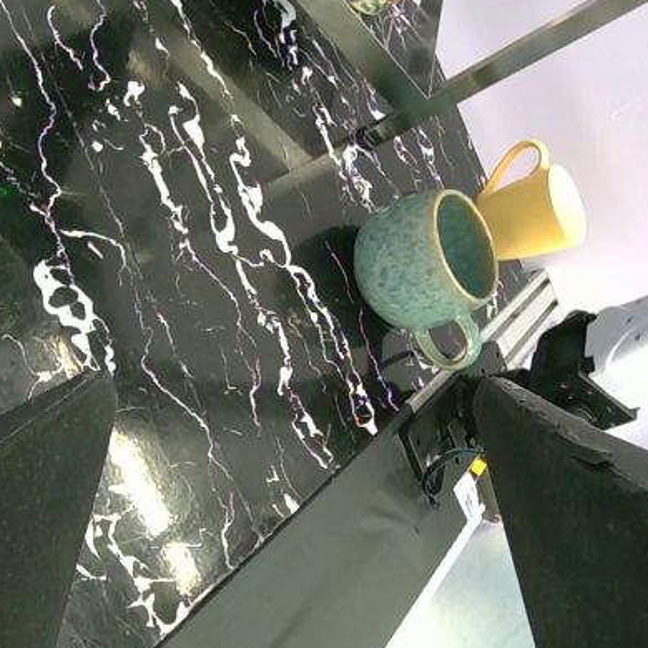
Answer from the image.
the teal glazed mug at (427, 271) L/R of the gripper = right
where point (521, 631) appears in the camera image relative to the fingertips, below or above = below
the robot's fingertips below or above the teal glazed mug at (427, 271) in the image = below
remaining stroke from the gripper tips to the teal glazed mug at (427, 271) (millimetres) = 244
